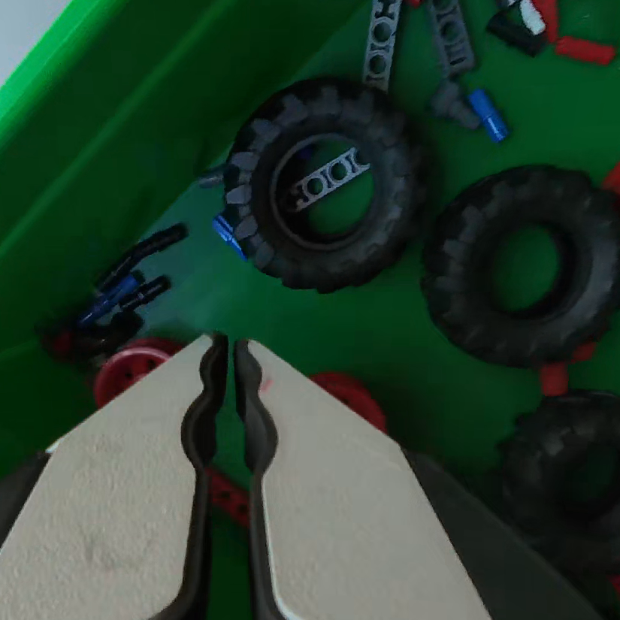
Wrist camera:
**Would the spot at pixel (114, 191) be farther from the viewpoint than the spot at pixel (491, 441)?
(1) No
(2) Yes**
(1) No

**In terms of distance from the camera, does the spot at pixel (358, 158) exceed the spot at pixel (22, 309)?
(1) Yes
(2) No**
(1) Yes

**How far would I have to move to get from the spot at pixel (358, 158) to the spot at pixel (491, 441) in a straight line?
(1) 4 inches
(2) 2 inches**
(1) 4 inches

**Seen from the camera, which is farther off, the spot at pixel (240, 578) or the spot at pixel (97, 155)?
(1) the spot at pixel (240, 578)
(2) the spot at pixel (97, 155)**
(1) the spot at pixel (240, 578)

**what depth is the spot at pixel (518, 457) at
(1) 7 inches
(2) 5 inches**
(1) 7 inches

